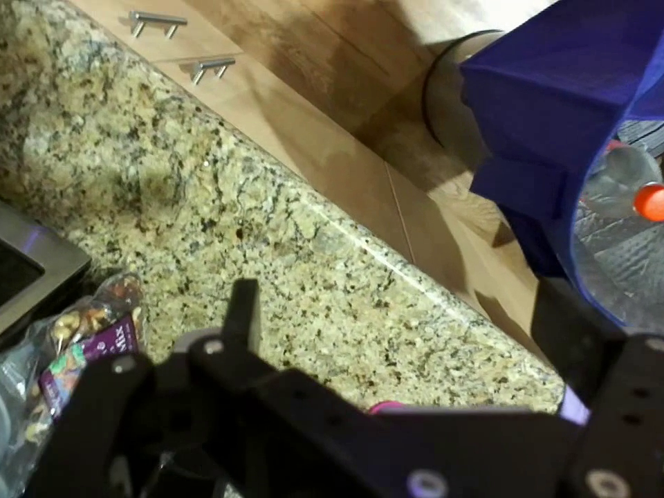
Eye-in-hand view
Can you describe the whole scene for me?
A robot's black gripper is above a speckled stone countertop, with a clear bag of nut mix and part of a silver-edged device at the left. Light wood cabinets with metal handles are below the counter edge, and the floor looks like wood. On the right is an open blue container holding clear plastic items and something with a round orange top.
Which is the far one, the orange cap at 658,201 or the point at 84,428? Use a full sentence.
Comparing the orange cap at 658,201 with the point at 84,428, the object at greater depth is the orange cap at 658,201.
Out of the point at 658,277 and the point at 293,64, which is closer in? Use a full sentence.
For the point at 658,277 versus the point at 293,64, closer to the camera is the point at 658,277.
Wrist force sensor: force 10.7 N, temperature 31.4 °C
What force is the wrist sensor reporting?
The wrist sensor is reporting a force of 10.7 N.
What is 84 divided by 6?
84 divided by 6 is 14.
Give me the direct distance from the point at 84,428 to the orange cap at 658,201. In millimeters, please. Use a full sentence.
The vector from the point at 84,428 to the orange cap at 658,201 has a length of 497 millimetres.
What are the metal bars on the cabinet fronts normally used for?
Pulling drawers or doors open
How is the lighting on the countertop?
The countertop is brightly lit, with a shiny highlight along its edge.
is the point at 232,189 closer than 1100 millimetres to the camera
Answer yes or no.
yes
